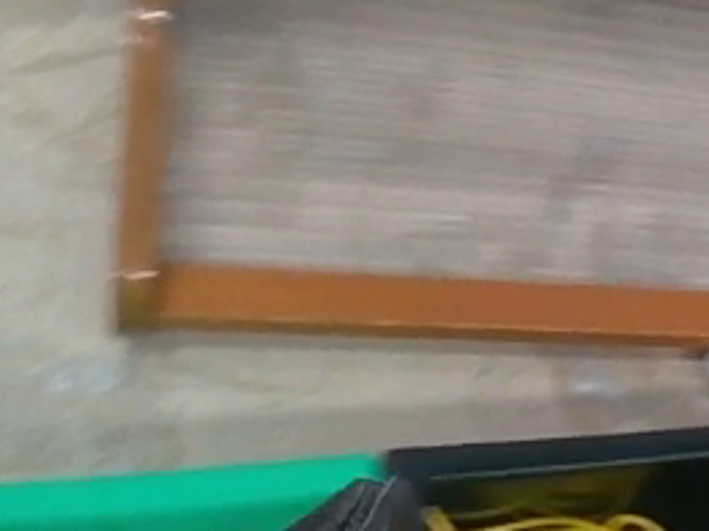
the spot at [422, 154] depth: 45 centimetres.
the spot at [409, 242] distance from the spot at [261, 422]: 8 centimetres.
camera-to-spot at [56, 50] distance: 45 centimetres.
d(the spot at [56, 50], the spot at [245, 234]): 9 centimetres.
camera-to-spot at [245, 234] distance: 42 centimetres.
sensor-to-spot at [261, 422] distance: 39 centimetres.
